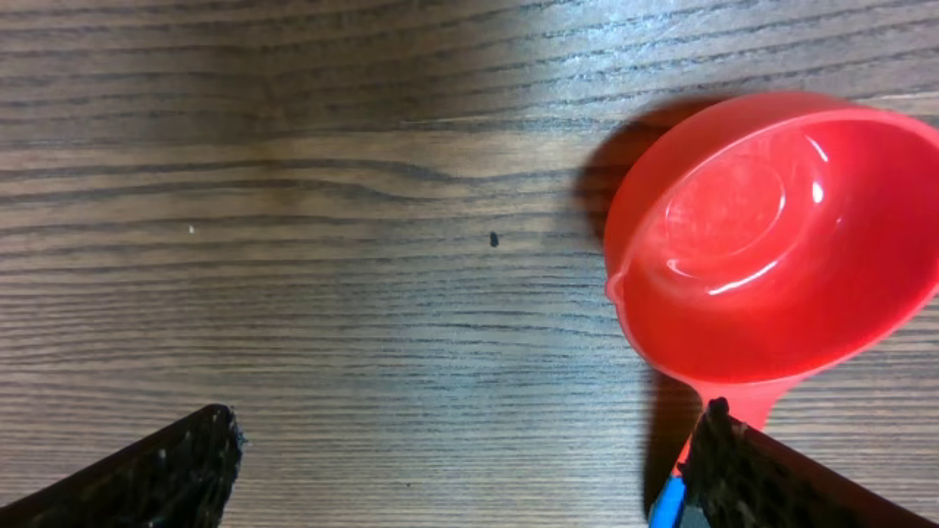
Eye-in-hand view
Q: What's the move from fingertips to the scoop cup, per gripper axis?
A: You'd move 77 mm right, 28 mm up and 38 mm forward.
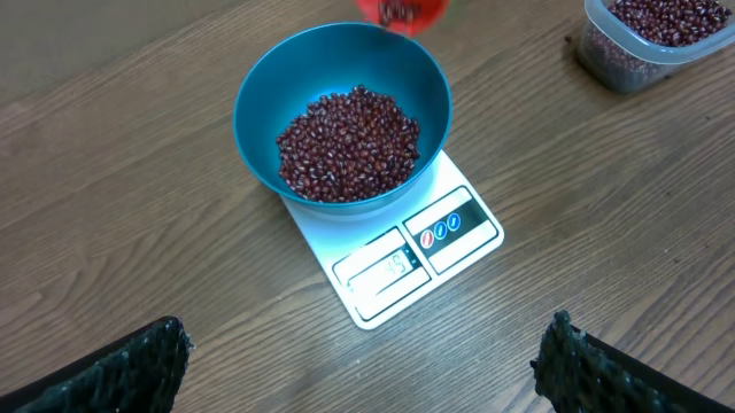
Q: What's the move from fingertips to the bowl at 262,96, per gripper axis?
A: You'd move 90 mm left, 18 mm up and 252 mm forward.
